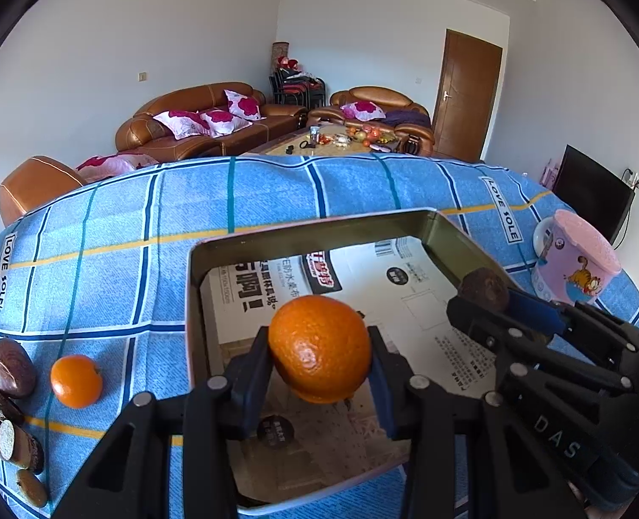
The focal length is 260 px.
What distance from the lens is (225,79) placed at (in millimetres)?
2528

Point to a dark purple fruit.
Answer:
(11, 367)

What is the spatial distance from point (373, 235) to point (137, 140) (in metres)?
2.214

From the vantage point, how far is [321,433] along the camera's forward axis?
0.112 m

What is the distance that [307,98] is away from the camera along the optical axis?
10.070 feet

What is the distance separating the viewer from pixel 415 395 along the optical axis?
6.9 cm

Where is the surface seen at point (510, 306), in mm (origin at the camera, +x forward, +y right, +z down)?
(125, 117, 28)

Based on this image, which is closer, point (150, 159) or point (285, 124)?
point (150, 159)

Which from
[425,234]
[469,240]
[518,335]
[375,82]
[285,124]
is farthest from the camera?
[375,82]

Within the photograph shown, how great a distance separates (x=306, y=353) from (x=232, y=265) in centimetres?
11.0

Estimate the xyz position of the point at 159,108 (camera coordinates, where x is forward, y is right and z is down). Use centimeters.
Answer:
(168.9, -141.4, -136.0)

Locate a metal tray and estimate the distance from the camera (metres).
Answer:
(308, 228), 0.180 metres

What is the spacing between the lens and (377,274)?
203 mm

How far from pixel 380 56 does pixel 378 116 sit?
4.157 feet

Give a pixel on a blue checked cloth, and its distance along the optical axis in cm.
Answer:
(283, 190), 21.9 cm

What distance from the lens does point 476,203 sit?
257 millimetres

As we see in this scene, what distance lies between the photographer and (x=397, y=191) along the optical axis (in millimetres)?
246

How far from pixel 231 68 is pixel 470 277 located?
3629 millimetres

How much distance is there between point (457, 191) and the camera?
10.14 inches

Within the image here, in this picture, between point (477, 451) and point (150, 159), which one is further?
point (150, 159)
